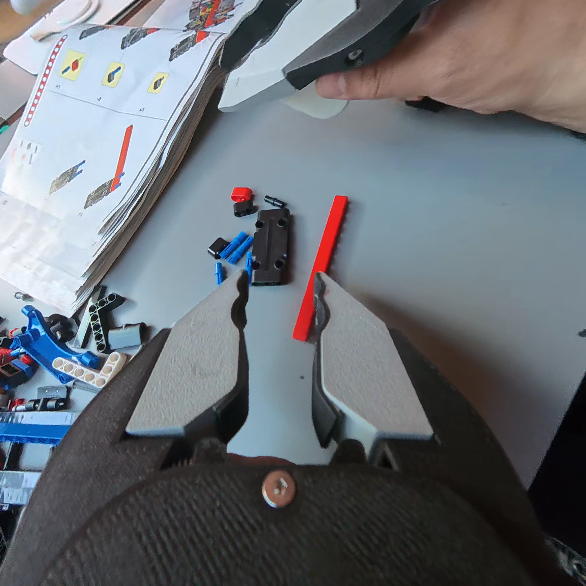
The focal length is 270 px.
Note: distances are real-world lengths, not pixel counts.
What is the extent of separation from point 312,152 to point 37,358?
248mm

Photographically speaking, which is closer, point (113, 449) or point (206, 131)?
point (113, 449)

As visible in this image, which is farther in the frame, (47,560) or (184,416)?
(184,416)

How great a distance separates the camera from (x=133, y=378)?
0.240ft

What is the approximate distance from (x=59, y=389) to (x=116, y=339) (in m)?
0.05

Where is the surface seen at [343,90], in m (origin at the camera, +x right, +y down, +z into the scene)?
(0.027, -0.112, 0.154)

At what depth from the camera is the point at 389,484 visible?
0.166 ft

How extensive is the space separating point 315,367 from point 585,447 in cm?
18.9

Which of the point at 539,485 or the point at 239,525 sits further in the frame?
the point at 539,485

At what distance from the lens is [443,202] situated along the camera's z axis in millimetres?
179

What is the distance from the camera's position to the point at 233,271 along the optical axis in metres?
0.19

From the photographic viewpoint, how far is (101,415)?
0.208 feet

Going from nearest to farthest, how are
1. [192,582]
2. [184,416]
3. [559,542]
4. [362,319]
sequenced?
[192,582]
[184,416]
[362,319]
[559,542]

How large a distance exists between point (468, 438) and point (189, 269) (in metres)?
0.18

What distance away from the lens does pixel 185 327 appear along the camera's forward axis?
0.09 metres

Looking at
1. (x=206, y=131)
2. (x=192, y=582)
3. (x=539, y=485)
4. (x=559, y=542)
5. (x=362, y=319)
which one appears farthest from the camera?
(x=206, y=131)

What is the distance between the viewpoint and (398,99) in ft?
0.72

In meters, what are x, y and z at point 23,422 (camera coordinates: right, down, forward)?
(-0.173, 0.083, 0.164)

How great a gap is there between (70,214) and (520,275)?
0.33 meters

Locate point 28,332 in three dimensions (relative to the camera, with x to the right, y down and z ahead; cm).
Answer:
(-18.9, 2.8, 18.5)

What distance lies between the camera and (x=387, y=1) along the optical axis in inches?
4.39

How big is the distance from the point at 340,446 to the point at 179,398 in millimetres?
41

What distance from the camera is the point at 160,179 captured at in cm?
22.8
